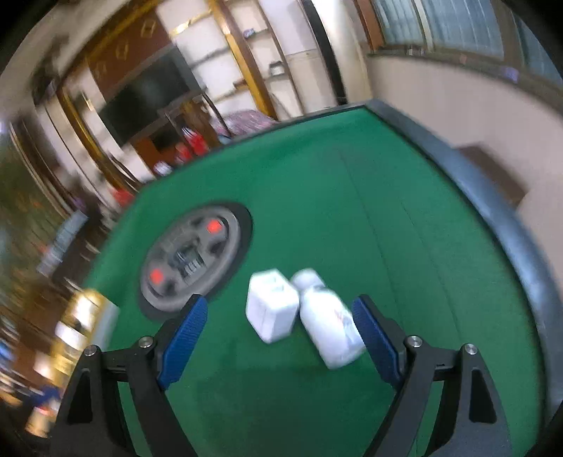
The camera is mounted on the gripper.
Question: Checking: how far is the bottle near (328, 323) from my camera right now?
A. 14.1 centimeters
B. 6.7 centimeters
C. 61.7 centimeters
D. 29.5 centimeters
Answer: A

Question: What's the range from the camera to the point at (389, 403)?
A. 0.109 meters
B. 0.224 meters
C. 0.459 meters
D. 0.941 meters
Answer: A

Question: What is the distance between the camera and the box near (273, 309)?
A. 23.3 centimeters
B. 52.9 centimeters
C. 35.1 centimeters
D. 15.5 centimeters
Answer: D

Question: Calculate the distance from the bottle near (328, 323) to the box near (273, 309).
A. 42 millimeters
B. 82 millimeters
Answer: A

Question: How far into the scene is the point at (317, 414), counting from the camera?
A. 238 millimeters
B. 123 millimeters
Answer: B

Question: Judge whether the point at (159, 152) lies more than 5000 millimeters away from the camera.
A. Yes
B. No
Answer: B

